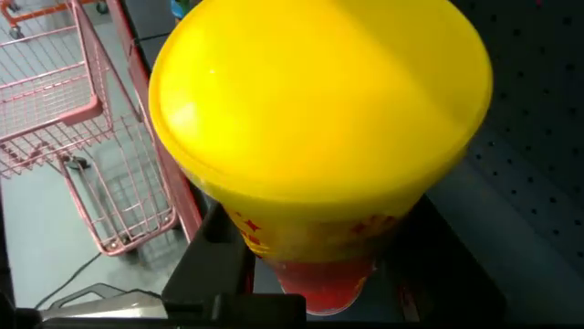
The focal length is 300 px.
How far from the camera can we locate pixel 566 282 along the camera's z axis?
0.284m

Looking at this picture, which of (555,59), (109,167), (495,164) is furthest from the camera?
(109,167)

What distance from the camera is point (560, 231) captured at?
29.1 cm

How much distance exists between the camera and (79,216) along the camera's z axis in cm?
120.1

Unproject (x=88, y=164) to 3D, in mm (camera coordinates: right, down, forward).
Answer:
(-869, -4, 1305)

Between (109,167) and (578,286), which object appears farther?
(109,167)

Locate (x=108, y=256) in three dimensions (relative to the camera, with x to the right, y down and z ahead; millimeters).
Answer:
(-675, 340, 1128)

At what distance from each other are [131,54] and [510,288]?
22.24 inches

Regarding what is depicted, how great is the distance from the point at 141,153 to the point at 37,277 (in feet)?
1.889

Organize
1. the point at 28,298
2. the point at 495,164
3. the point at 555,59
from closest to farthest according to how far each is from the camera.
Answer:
the point at 555,59 → the point at 495,164 → the point at 28,298

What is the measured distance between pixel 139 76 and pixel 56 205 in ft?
3.672

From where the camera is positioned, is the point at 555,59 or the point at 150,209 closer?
the point at 555,59

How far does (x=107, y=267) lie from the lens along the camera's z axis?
44.14 inches

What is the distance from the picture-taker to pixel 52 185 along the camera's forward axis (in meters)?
1.276

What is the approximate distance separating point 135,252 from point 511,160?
124.1 cm

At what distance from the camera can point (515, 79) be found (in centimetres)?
29.1

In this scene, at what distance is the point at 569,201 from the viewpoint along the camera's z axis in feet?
0.912

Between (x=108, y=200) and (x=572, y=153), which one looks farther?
(x=108, y=200)

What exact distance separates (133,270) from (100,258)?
134 millimetres

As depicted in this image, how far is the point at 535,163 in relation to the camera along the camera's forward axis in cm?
29.5

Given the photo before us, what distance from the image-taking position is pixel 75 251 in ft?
3.687

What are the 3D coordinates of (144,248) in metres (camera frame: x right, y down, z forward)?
(-0.564, 0.324, 1.184)

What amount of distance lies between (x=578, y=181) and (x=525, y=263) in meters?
0.090
